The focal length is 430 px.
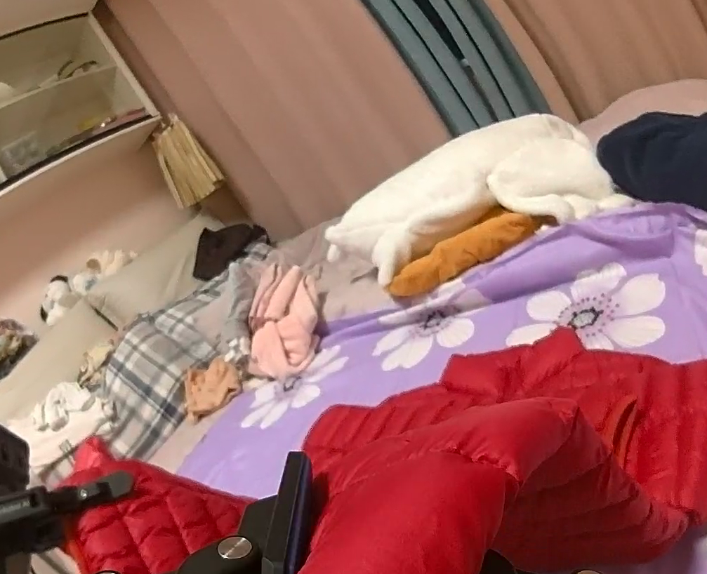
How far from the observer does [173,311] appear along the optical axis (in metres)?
1.197

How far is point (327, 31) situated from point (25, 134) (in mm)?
1127

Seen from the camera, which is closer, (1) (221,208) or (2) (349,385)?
(2) (349,385)

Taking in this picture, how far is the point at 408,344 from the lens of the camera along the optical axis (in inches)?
28.33

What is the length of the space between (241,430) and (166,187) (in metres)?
1.258

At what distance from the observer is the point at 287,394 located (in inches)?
31.65

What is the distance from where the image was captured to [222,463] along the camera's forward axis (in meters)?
0.699

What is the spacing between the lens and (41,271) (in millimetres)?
1192

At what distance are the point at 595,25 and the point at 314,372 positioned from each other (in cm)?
130.0

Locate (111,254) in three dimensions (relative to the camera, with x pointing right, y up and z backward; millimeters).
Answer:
(-827, 138, -1339)

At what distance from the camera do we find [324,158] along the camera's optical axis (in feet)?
4.904

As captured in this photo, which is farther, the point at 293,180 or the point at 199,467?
the point at 293,180

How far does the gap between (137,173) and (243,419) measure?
1247mm

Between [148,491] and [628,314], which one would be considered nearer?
[148,491]

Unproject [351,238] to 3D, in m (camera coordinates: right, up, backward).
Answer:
(-0.004, 0.089, -0.791)

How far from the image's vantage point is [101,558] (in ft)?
0.571

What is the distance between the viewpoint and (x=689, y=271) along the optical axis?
17.26 inches
